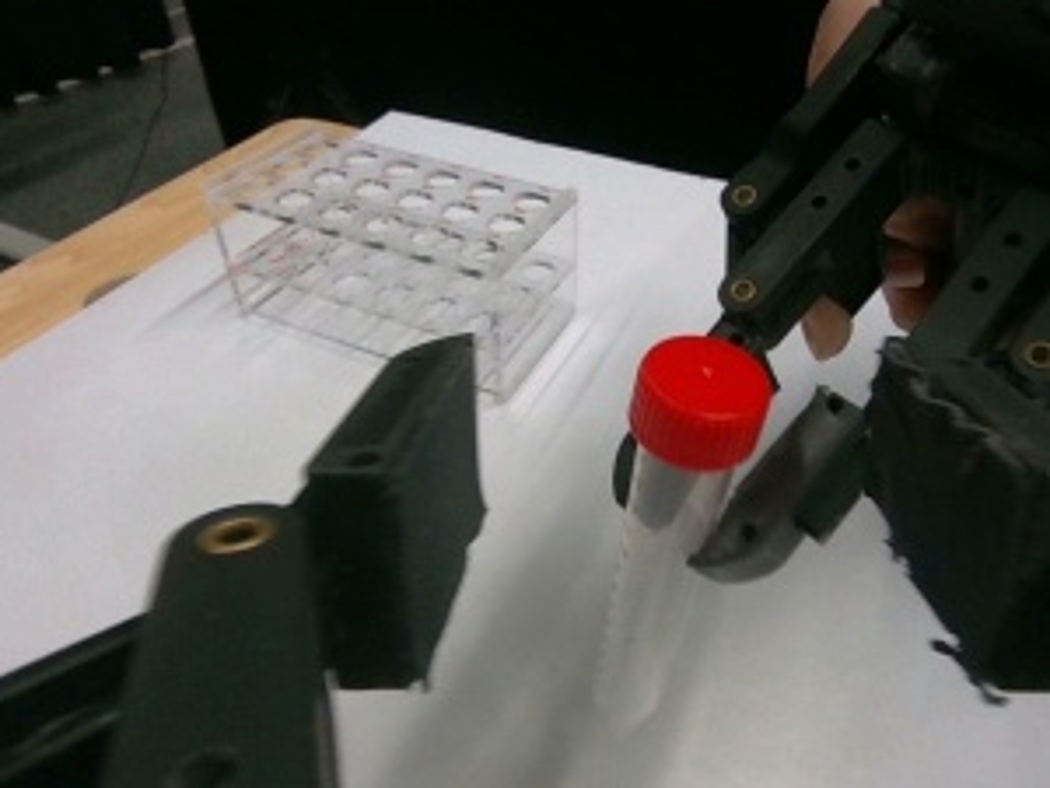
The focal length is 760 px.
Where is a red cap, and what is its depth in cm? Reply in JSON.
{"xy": [701, 401], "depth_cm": 11.3}
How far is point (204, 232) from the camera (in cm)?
48.4
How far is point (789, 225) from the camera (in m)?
0.16
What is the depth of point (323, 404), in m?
0.34
